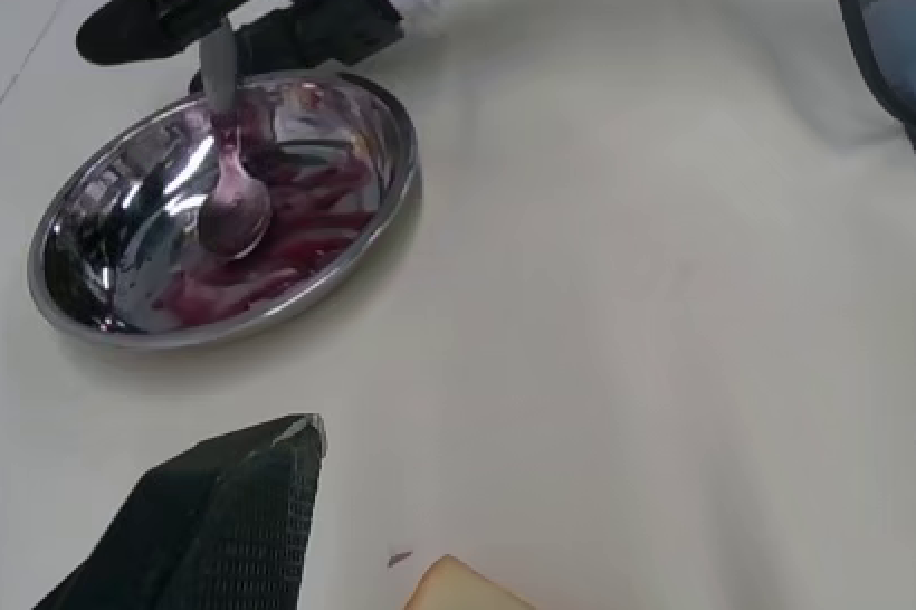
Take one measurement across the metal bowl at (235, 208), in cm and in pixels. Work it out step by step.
Actual size ~ 13.7 cm
Opposite edges: (32, 296), (414, 132)
Size in the image = sqrt((414 - 32)**2 + (296 - 132)**2) = 416 px
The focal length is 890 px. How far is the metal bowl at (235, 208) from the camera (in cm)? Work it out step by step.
Depth = focal length * actual size / size in the image = 890 * 13.7 / 416 = 29.3 cm
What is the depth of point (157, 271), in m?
0.312
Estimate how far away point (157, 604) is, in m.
0.062
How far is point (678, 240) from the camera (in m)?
0.283
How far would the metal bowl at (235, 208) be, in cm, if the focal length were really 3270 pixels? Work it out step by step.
Depth = focal length * actual size / size in the image = 3270 * 13.7 / 416 = 107.7 cm
